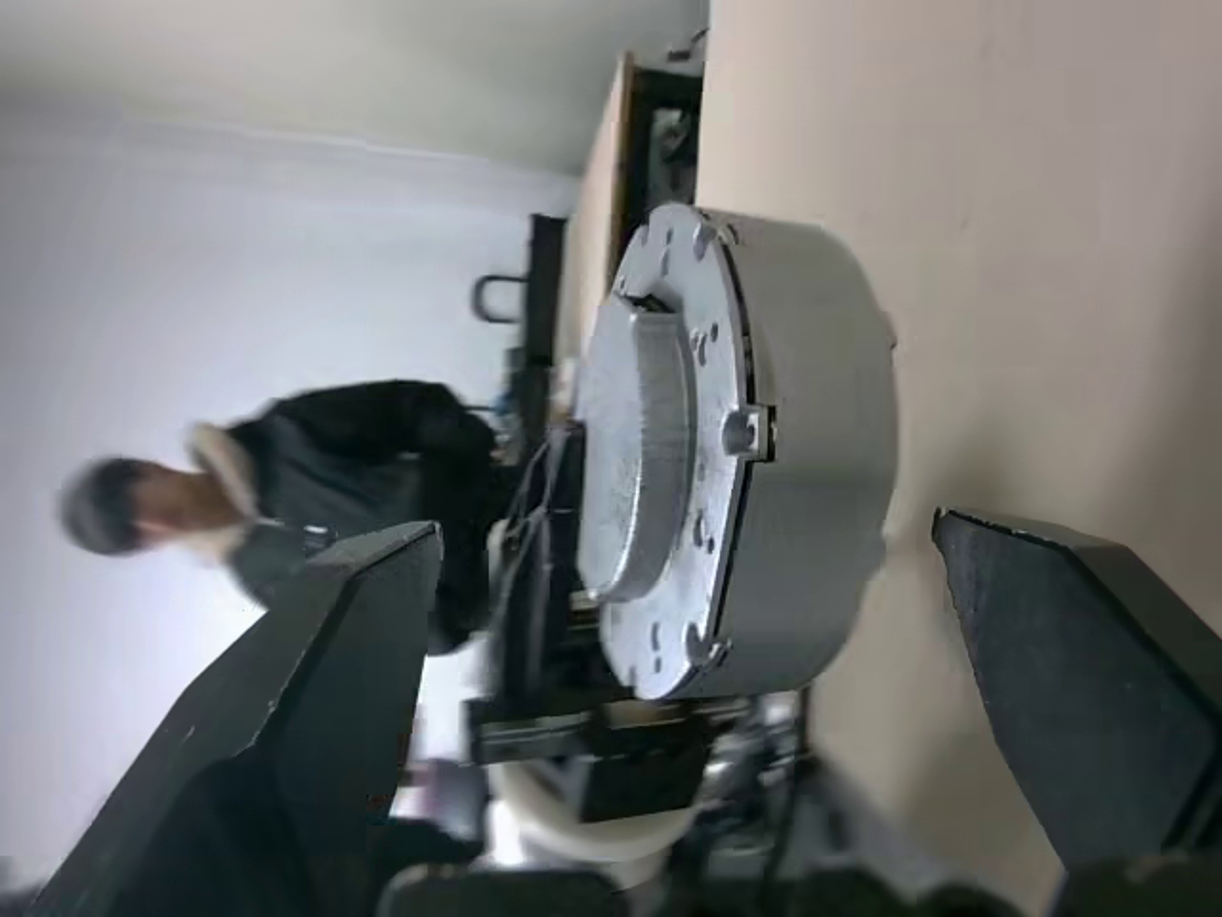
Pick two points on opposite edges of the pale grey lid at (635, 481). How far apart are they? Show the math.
Actual span ≈ 4.9 cm
Edge pixels: (635, 304), (635, 598)
Apparent span = 598 − 304 = 294 px
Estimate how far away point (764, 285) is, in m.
0.10
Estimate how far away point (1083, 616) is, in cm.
7.4
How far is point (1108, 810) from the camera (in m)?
0.07
